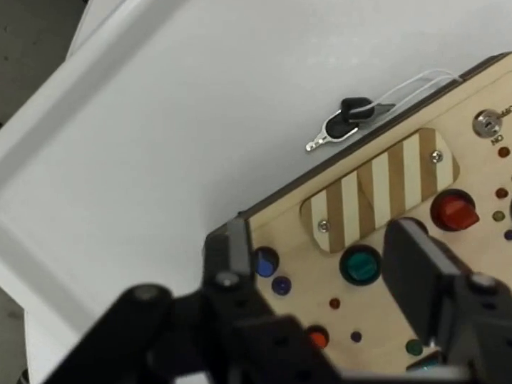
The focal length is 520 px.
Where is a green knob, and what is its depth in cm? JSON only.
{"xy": [360, 267], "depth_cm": 27.6}
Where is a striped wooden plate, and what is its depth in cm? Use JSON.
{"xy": [379, 191], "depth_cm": 27.0}
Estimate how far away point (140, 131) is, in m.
0.312
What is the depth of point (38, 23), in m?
1.031
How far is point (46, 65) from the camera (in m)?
1.041
